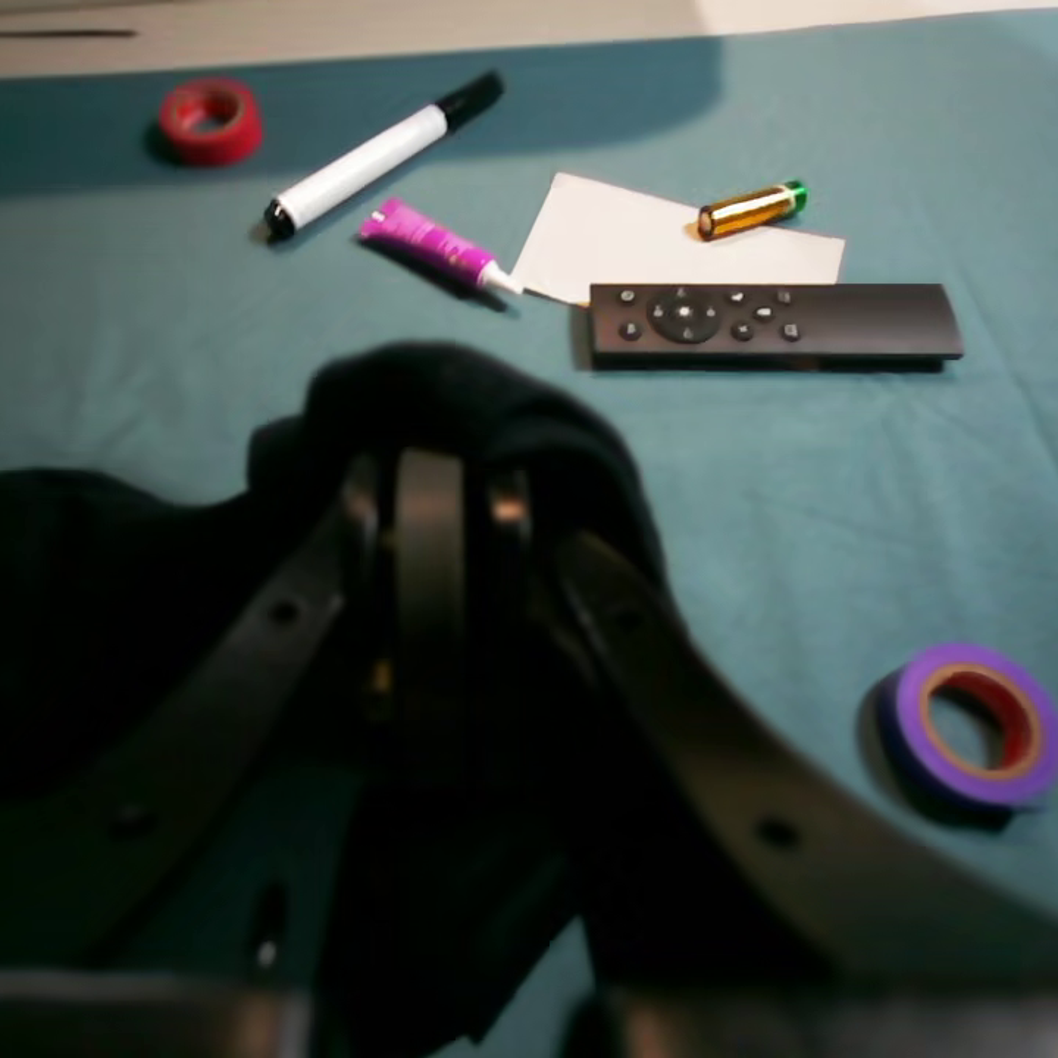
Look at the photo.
Relative to the camera, the purple tape roll seen at x=967, y=670 sits at a depth of 261 mm.
At full length, the remote seen at x=700, y=325 measures close to 150 mm.
